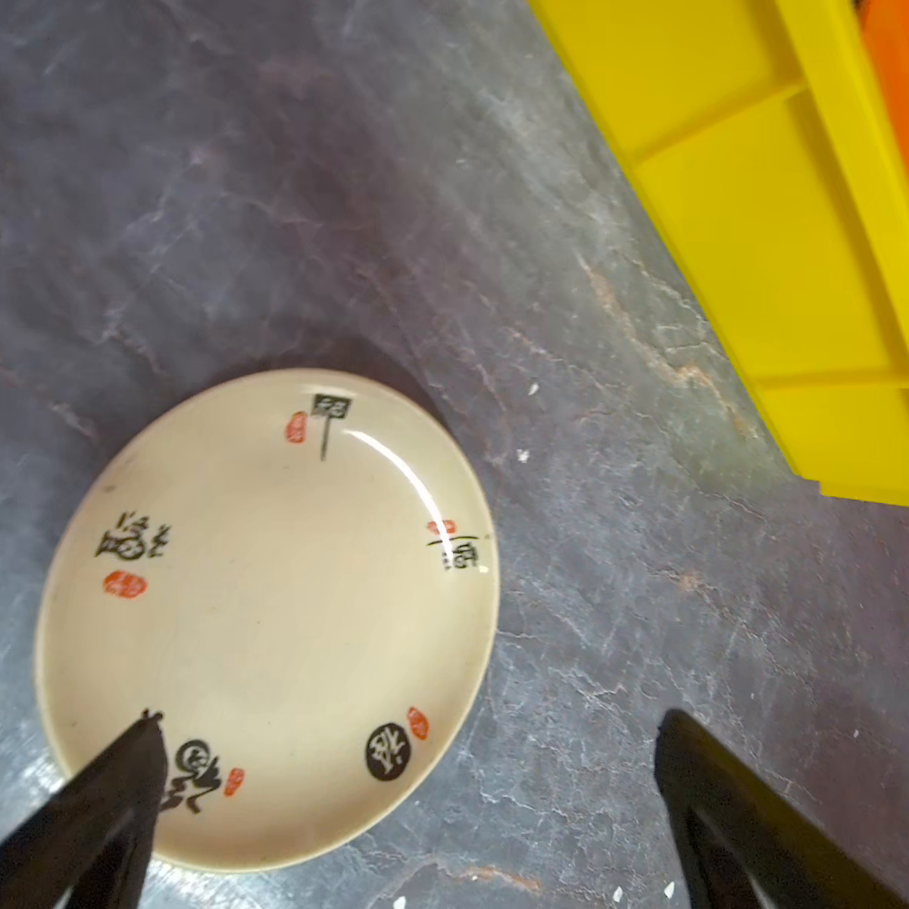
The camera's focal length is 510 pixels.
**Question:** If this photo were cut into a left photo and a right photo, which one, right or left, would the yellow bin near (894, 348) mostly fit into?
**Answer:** right

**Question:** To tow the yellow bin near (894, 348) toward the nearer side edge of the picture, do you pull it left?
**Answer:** no

